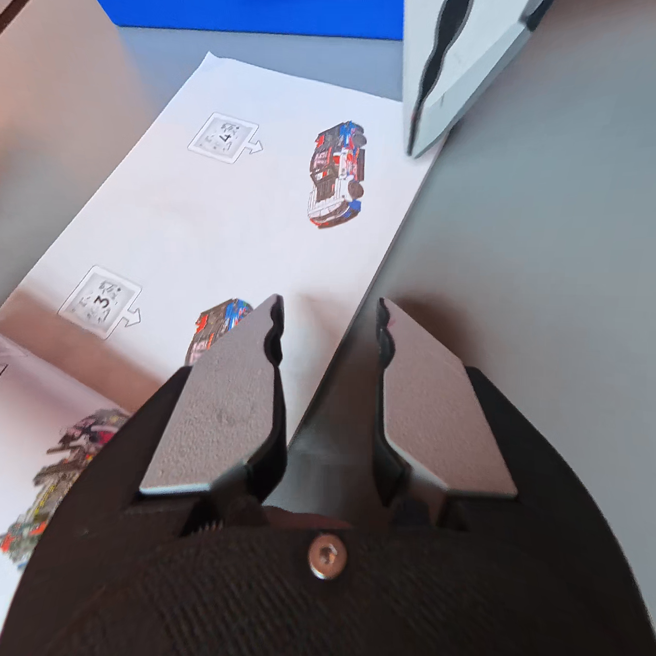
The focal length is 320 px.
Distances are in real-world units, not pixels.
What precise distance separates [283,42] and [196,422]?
300 millimetres

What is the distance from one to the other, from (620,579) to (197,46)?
37.1 centimetres

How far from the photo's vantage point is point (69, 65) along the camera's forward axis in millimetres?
274

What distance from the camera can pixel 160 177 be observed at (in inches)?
8.60

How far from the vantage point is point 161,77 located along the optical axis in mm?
255

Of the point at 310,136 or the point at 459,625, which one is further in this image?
the point at 310,136

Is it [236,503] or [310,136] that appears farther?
[310,136]

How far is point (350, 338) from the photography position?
0.171 meters

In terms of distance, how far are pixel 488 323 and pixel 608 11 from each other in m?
0.251

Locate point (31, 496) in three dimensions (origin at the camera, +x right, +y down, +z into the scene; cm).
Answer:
(-9.4, 5.3, 10.4)

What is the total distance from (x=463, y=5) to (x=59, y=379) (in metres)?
0.247

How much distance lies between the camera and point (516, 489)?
0.204ft

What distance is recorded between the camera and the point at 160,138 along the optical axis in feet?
0.757

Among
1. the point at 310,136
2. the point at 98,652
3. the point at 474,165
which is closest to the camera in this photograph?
the point at 98,652

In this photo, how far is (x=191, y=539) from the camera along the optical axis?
52 millimetres

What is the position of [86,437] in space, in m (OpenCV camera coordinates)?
(-0.088, 0.040, 0.119)

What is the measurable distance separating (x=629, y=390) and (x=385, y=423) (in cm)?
14.6

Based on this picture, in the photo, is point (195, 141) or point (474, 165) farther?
point (195, 141)

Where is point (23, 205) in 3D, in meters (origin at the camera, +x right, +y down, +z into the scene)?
(-0.210, -0.085, 0.227)

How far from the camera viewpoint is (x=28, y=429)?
0.384ft

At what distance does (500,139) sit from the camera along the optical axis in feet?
0.656

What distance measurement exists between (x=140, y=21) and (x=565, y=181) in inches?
13.83

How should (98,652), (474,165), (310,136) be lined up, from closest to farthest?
(98,652)
(474,165)
(310,136)
